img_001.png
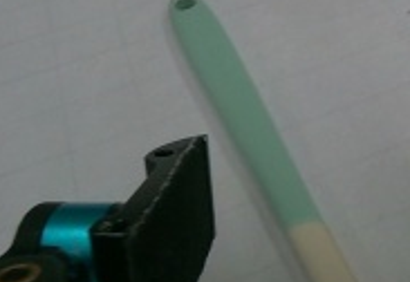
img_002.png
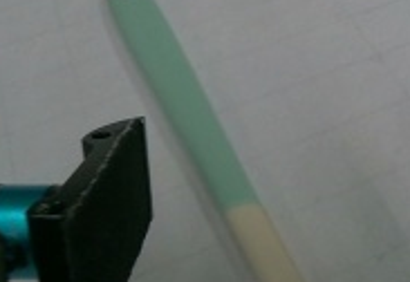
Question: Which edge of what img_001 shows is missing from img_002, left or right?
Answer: left

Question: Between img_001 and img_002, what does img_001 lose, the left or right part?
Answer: right

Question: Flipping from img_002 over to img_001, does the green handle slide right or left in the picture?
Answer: right

